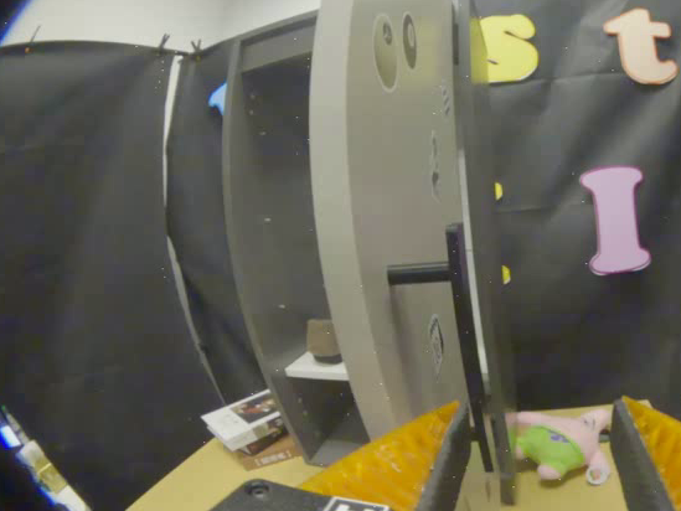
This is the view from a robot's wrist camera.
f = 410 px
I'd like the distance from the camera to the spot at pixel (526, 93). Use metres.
0.433
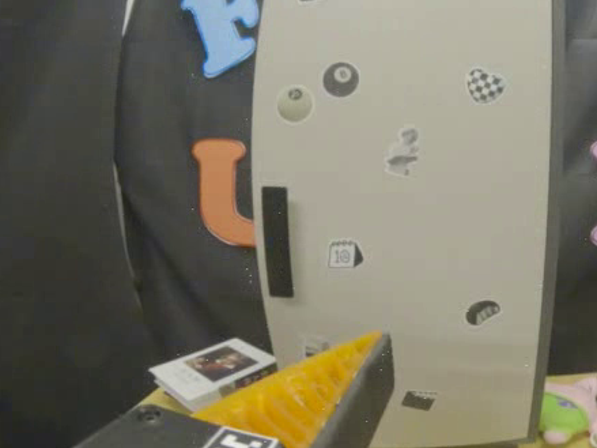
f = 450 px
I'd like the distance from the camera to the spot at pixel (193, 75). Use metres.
1.204
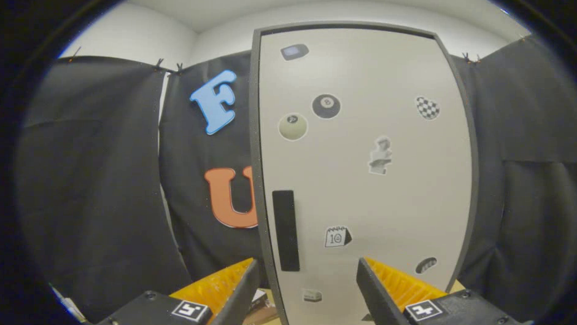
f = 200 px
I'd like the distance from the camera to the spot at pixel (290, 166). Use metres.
0.306
